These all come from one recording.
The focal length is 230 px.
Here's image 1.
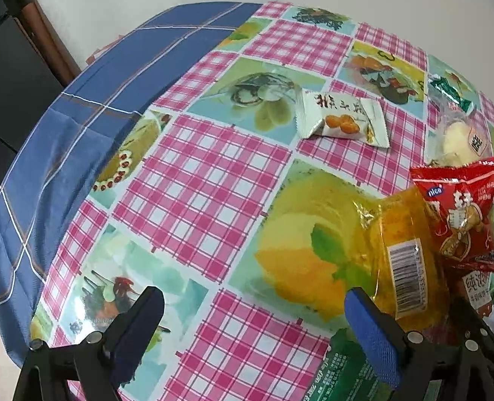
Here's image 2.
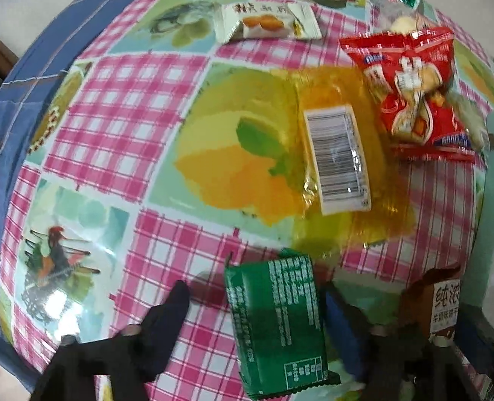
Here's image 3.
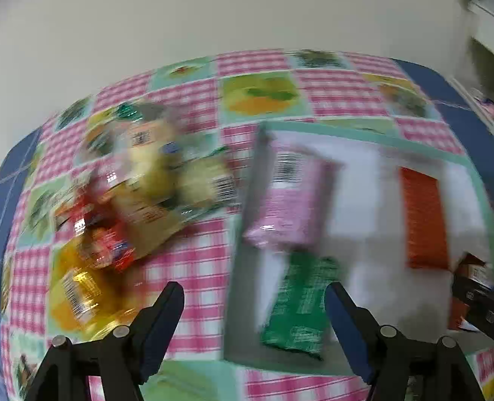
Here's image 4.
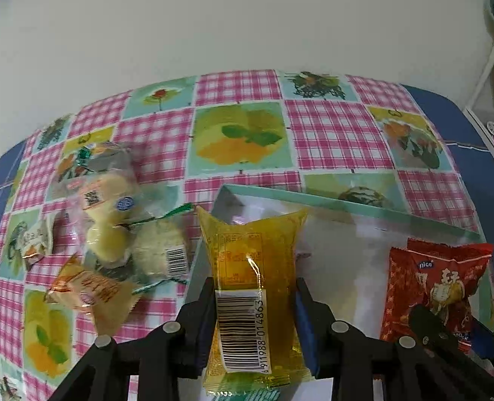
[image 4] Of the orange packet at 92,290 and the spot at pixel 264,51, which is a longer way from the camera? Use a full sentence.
Out of the orange packet at 92,290 and the spot at pixel 264,51, the one further from the camera is the spot at pixel 264,51.
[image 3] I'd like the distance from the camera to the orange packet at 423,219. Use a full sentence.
The distance from the camera to the orange packet at 423,219 is 7.3 inches.
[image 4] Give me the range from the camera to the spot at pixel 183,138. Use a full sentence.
From the lens, the spot at pixel 183,138 is about 10.9 inches away.
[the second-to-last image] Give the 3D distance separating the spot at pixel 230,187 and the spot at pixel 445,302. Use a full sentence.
The spot at pixel 445,302 lies at a distance from the spot at pixel 230,187 of about 9.7 inches.
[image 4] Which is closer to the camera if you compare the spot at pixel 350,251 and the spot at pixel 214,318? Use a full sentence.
Of the spot at pixel 350,251 and the spot at pixel 214,318, the camera is closer to the spot at pixel 214,318.
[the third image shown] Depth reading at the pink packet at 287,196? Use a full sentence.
The estimated depth of the pink packet at 287,196 from the camera is 7.2 inches.
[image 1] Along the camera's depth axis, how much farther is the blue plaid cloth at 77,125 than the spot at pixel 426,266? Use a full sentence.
Seen from the camera, the blue plaid cloth at 77,125 lies further off than the spot at pixel 426,266 by about 5.6 inches.
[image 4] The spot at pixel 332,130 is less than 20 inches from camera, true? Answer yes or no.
yes
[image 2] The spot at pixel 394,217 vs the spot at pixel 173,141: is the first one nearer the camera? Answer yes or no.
yes
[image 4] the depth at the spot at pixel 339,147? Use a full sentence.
The camera's distance to the spot at pixel 339,147 comes out to 10.0 inches.
